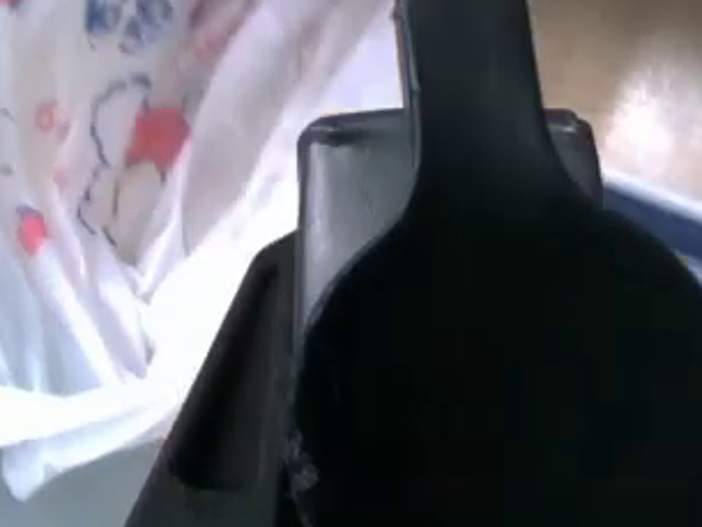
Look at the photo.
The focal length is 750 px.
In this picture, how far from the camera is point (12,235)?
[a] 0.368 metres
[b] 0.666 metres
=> a
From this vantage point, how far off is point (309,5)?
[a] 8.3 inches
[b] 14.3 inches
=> b
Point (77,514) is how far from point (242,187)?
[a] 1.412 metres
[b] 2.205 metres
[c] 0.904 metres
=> a
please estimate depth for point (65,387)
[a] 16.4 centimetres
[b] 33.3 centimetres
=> b
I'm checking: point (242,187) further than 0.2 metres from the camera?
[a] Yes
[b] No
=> a
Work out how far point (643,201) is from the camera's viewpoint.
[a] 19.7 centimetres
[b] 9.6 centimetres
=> a
